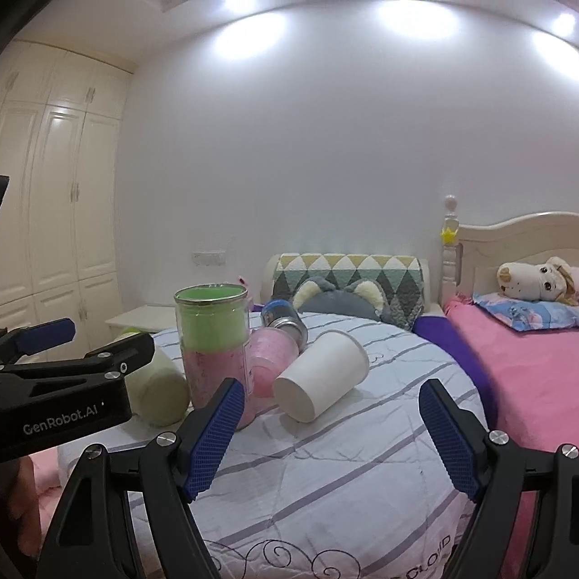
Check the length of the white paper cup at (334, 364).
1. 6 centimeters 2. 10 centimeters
2
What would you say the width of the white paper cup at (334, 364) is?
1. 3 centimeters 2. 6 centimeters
2
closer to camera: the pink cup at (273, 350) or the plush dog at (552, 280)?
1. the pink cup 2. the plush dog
1
